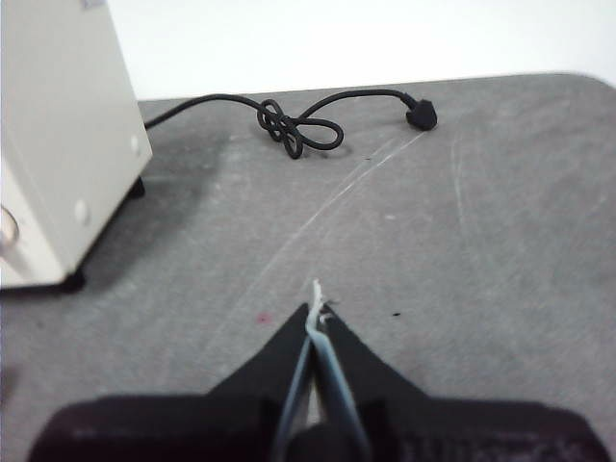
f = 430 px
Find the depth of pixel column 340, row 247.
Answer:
Maybe 35.0 centimeters.
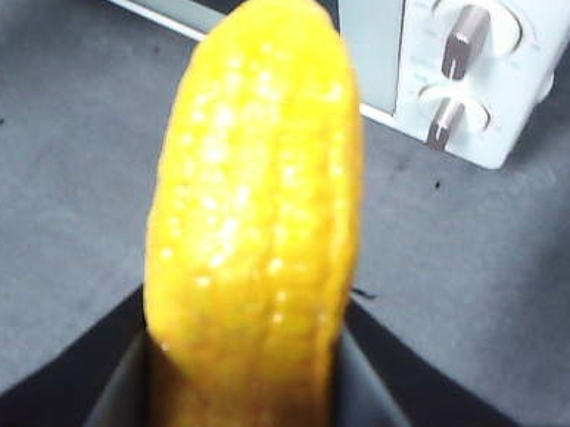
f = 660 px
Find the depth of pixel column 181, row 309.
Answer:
Maybe 9.8 centimeters.
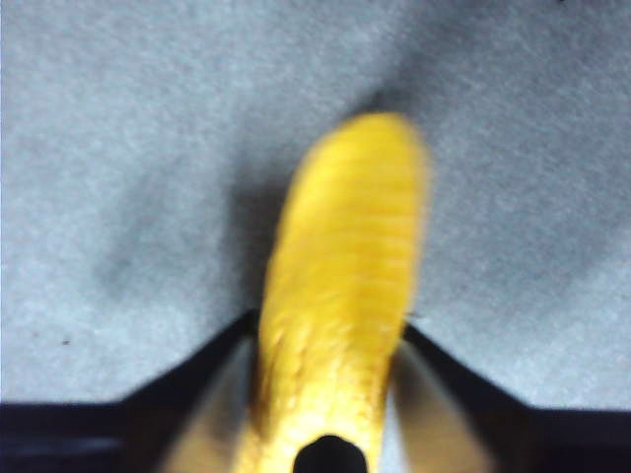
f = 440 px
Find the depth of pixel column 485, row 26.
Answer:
Maybe 12.1 centimeters.
